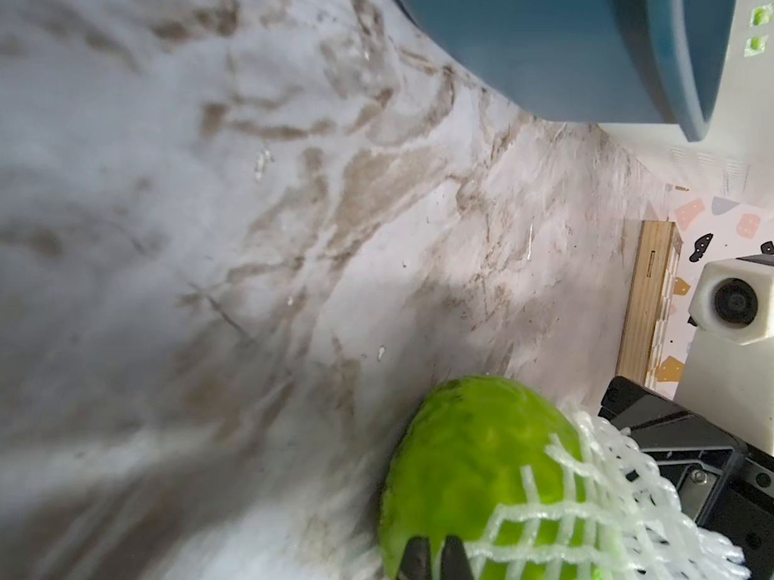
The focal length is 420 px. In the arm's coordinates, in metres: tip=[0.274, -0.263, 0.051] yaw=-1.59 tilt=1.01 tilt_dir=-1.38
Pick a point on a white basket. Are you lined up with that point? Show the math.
White basket: at (760, 158)
Spot straight below the gripper: (324, 495)
Error right in the picture ≈ 0.168 m
Error up in the picture ≈ 0.086 m
Picture right, in the arm's axes = (cos(yaw), sin(yaw)) = (cos(-1.59), sin(-1.59)) = (-0.019, -1.000)
Picture up, in the arm's axes = (-sin(yaw), cos(yaw)) = (1.000, -0.019)
Move = error right * picture right + error up * picture up = 0.168 * (-0.019, -1.000) + 0.086 * (1.000, -0.019) = (0.083, -0.170) m
New position = tip + move = (0.274, -0.263) + (0.083, -0.170) = (0.357, -0.433) m
Length of the move = sqrt(0.083^2 + (-0.170)^2) = 0.189 m
Lined up (within 0.02 m)? 0.189 >= 0.02, so no
